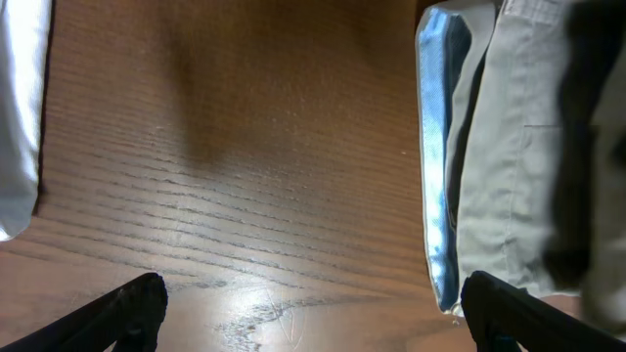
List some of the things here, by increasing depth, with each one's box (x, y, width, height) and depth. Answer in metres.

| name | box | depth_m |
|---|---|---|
| white cloth | [0, 0, 52, 241] | 0.139 |
| white cloth | [457, 0, 112, 296] | 0.217 |

